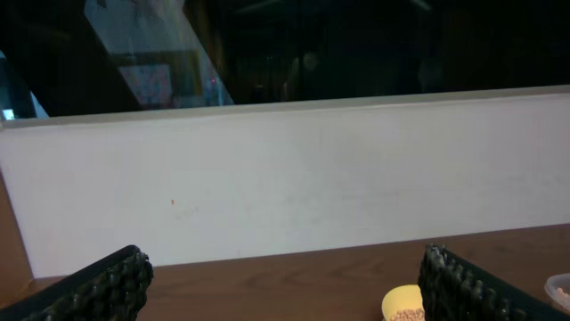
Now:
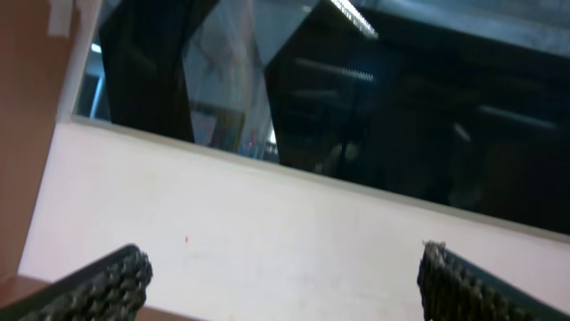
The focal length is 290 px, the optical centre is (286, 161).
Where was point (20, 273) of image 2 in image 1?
[36, 276]
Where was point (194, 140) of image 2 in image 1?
[143, 106]
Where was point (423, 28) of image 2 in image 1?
out of view
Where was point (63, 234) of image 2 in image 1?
[56, 234]
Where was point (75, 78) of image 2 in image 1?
out of view
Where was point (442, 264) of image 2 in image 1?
on the gripper
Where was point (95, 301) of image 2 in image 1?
on the gripper
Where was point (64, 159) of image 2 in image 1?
[17, 168]
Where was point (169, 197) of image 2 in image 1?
[139, 169]
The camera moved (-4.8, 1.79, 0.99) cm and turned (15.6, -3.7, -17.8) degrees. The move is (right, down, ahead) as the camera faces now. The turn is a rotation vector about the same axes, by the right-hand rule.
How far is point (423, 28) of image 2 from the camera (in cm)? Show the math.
Match in image 1: out of view, so can't triangulate
Depth ≈ 67.1 cm
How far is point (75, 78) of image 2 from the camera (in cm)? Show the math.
Match in image 1: out of view, so can't triangulate
Depth ≈ 67.3 cm
